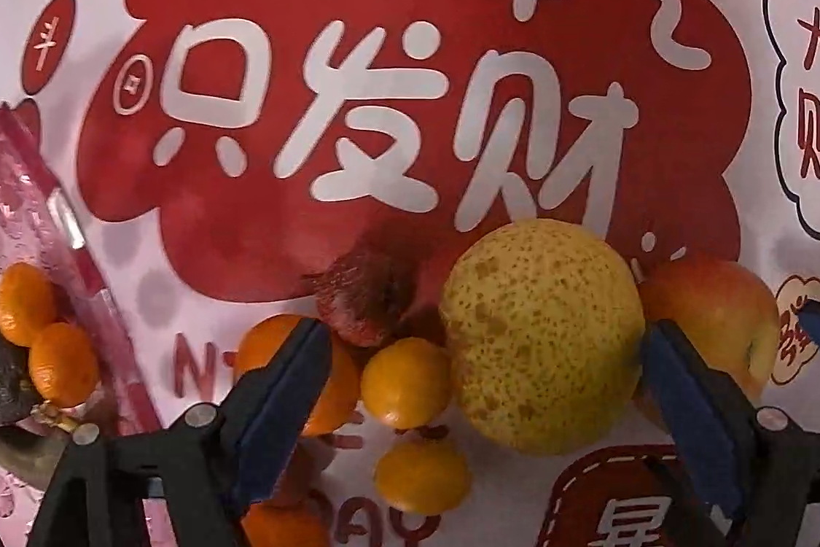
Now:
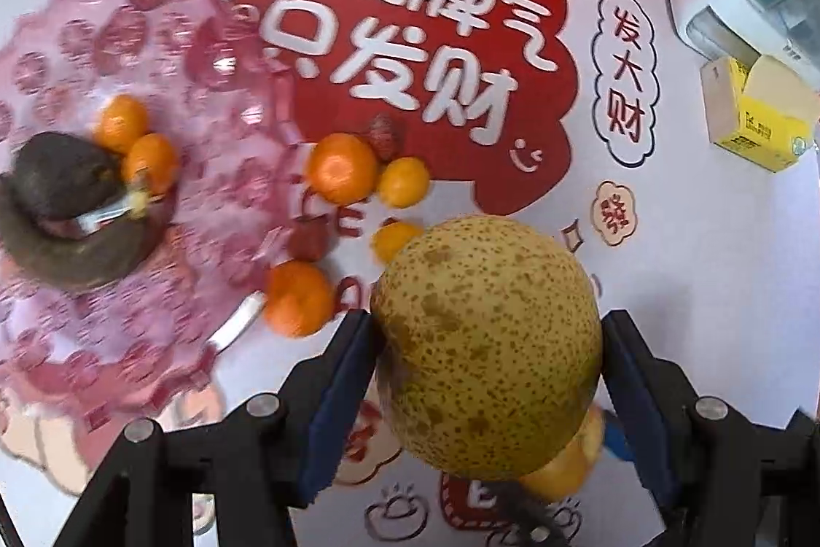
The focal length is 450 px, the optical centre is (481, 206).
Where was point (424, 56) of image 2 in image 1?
[445, 84]
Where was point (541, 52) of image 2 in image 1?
[679, 32]
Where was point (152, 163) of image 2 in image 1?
[55, 381]
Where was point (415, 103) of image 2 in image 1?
[435, 196]
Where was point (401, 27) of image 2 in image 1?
[395, 29]
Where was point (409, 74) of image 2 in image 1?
[417, 130]
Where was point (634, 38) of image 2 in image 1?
out of view
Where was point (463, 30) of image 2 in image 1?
[521, 10]
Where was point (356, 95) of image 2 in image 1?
[318, 198]
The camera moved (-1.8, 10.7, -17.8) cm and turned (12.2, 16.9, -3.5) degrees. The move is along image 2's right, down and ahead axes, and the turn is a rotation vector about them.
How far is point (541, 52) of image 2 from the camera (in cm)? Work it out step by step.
Same point in image 1: (679, 32)
Lens distortion: too large to triangulate
Depth by eye ≈ 39.5 cm
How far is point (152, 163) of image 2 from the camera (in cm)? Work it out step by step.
Same point in image 1: (55, 381)
Lens distortion: too large to triangulate
Depth by eye ≈ 21.7 cm
